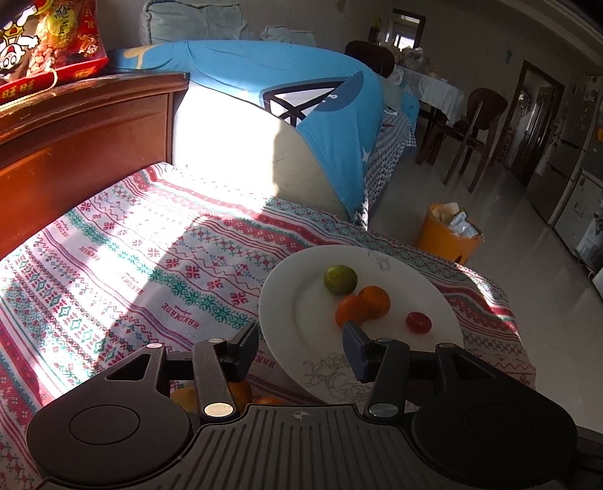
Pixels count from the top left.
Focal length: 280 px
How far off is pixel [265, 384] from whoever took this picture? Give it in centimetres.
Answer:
19.7 centimetres
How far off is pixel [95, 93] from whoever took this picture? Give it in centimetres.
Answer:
22.1 centimetres
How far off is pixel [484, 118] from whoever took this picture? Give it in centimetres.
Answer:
152.3 centimetres
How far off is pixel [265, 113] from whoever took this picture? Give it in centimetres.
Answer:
34.8 centimetres
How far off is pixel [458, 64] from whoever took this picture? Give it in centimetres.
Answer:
300.9 centimetres
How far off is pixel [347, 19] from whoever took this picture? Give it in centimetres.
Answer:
156.0 centimetres
